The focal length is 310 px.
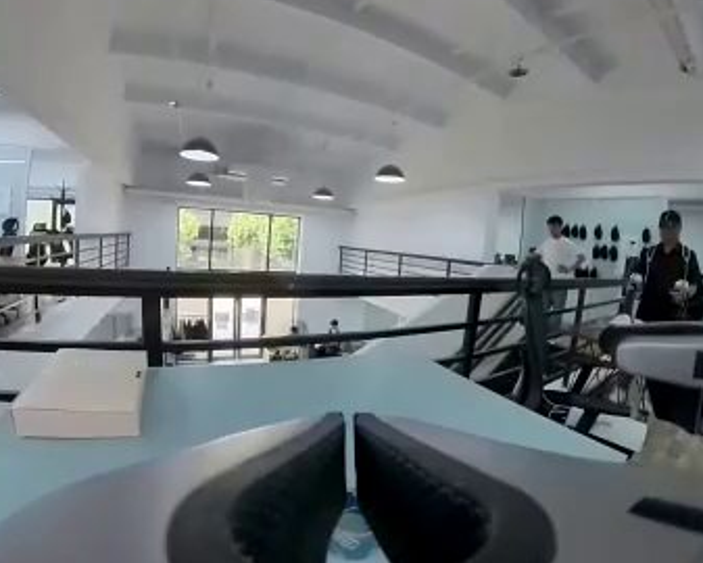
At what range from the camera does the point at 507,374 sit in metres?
1.80

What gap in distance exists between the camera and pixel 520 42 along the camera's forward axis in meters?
2.94

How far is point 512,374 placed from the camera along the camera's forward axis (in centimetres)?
183.1

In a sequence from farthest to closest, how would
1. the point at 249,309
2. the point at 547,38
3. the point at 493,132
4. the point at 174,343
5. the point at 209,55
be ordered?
1. the point at 249,309
2. the point at 493,132
3. the point at 209,55
4. the point at 547,38
5. the point at 174,343

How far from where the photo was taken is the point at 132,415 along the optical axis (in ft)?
1.57

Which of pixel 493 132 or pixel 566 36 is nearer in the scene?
pixel 566 36

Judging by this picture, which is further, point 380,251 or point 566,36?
point 380,251

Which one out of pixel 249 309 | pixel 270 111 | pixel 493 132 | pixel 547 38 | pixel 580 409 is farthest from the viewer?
pixel 249 309

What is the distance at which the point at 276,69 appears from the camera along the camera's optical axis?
3.93 meters

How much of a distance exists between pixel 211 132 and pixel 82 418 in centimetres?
627.3

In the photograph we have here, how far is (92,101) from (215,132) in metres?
2.54

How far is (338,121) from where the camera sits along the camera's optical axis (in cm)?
554.7

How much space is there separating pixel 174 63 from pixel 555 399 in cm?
555.6

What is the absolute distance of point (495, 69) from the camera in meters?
3.66

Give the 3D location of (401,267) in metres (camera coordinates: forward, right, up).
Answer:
(5.867, 0.942, 0.252)

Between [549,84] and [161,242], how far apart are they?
7221 millimetres

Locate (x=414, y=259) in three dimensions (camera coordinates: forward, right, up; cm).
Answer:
(575.2, 115.9, 40.2)

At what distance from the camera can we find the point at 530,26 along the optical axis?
2.38m

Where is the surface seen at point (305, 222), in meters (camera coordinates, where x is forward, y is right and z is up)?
(6.281, -0.933, 1.210)

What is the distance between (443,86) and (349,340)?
4.75m

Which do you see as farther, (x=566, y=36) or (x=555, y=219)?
(x=555, y=219)

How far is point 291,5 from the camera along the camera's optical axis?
2578 mm

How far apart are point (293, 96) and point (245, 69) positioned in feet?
3.60
